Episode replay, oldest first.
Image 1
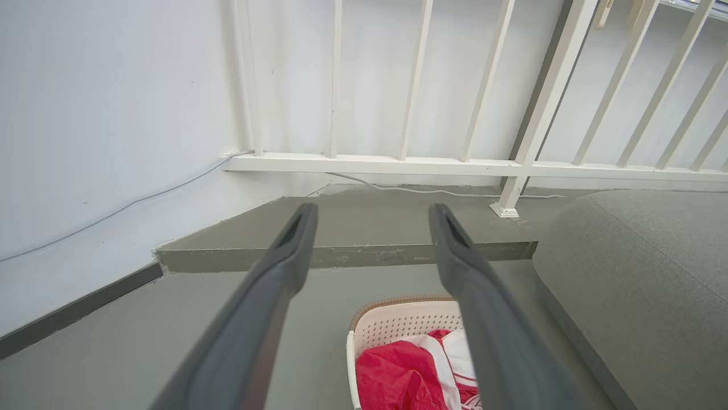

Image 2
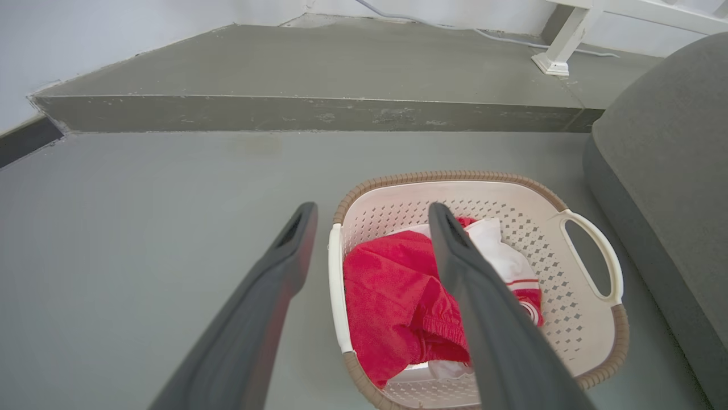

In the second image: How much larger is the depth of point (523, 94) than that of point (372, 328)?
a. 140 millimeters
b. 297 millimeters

b

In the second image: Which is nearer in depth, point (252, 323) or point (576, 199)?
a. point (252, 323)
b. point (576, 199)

a

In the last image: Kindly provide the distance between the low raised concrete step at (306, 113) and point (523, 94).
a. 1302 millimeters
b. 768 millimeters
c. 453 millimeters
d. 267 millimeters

c

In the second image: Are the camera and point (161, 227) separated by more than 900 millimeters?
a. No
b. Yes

a

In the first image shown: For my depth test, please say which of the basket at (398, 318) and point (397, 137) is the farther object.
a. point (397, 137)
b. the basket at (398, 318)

a

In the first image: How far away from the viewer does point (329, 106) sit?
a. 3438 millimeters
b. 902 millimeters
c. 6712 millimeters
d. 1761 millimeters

b

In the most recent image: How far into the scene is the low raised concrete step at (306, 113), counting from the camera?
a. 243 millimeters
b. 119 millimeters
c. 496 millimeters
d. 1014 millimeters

c

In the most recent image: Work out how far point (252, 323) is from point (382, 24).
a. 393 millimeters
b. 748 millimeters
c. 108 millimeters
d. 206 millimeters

b

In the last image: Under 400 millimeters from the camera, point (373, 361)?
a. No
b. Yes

b

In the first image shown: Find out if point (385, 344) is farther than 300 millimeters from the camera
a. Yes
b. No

a

